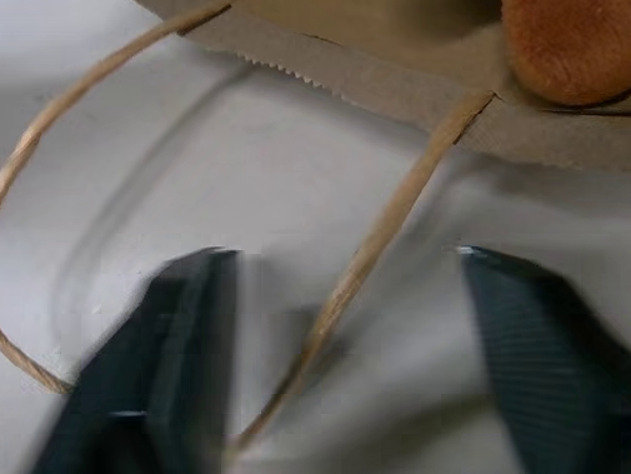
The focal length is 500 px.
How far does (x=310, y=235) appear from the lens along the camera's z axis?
11.7 centimetres

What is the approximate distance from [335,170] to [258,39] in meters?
0.037

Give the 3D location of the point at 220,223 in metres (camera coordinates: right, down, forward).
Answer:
(-0.024, -0.003, 0.125)

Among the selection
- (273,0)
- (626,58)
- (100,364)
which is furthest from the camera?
(273,0)

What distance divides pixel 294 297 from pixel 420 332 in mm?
28

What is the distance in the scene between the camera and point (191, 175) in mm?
133

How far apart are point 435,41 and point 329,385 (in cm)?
7.7

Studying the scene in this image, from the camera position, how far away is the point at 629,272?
0.322 ft

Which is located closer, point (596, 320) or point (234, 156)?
point (596, 320)

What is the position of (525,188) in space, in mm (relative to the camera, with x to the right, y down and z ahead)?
(46, -11, 110)

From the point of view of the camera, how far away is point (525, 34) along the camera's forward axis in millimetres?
90

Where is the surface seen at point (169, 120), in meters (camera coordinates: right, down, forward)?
(-0.043, -0.034, 0.143)

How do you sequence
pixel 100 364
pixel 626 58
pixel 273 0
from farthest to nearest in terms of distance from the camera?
pixel 273 0 > pixel 626 58 > pixel 100 364

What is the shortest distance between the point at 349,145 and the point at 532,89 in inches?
1.82

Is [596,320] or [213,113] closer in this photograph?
[596,320]

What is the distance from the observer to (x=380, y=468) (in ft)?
0.309

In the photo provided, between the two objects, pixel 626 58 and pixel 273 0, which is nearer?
pixel 626 58

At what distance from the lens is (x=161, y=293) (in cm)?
7.3

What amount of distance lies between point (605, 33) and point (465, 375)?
6.7cm

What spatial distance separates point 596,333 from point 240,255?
7.5cm

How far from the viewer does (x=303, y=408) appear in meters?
0.101

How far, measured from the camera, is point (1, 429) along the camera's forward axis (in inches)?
4.36

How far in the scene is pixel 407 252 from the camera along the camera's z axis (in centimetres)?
11.0
